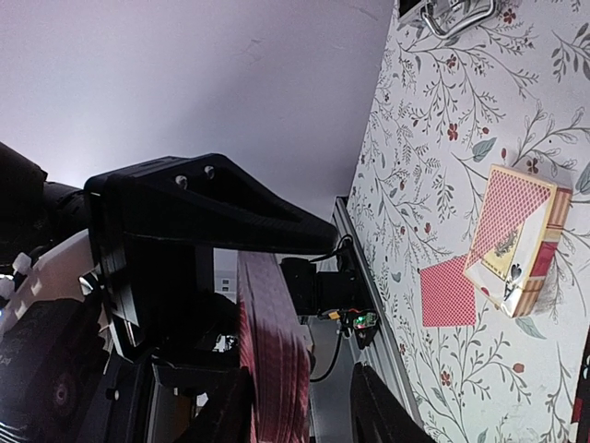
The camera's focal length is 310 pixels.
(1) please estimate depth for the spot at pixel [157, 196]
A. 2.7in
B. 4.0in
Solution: B
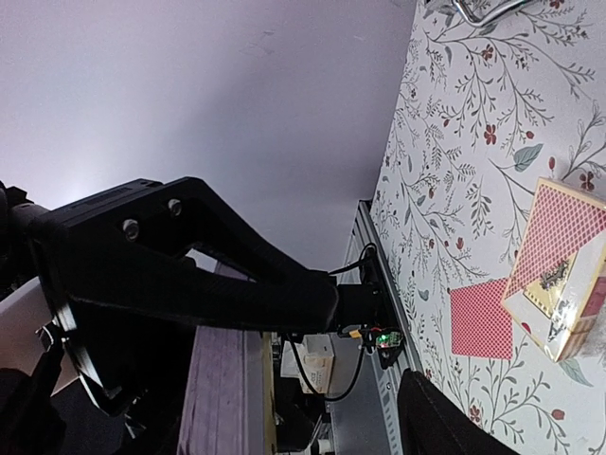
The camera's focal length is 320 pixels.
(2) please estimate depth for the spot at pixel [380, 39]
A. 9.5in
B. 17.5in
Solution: B
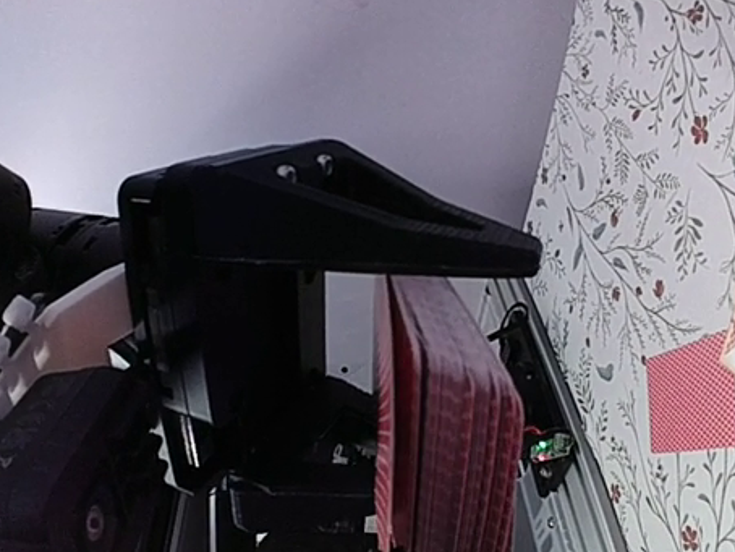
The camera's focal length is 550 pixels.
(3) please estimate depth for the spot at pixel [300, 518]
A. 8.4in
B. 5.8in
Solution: B
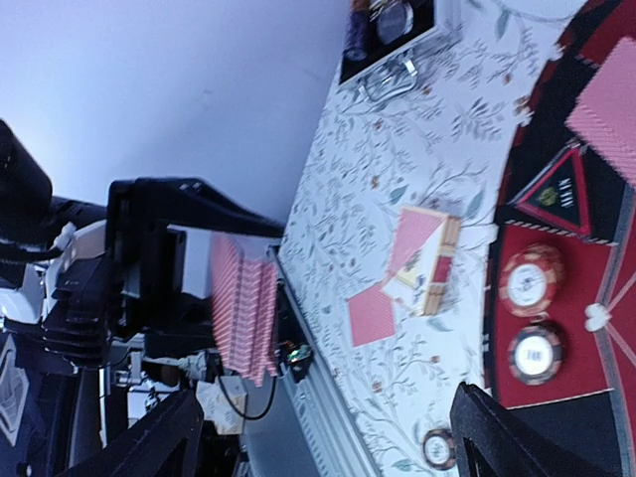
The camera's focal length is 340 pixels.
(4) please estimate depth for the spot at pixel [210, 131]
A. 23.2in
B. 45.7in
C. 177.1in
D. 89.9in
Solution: A
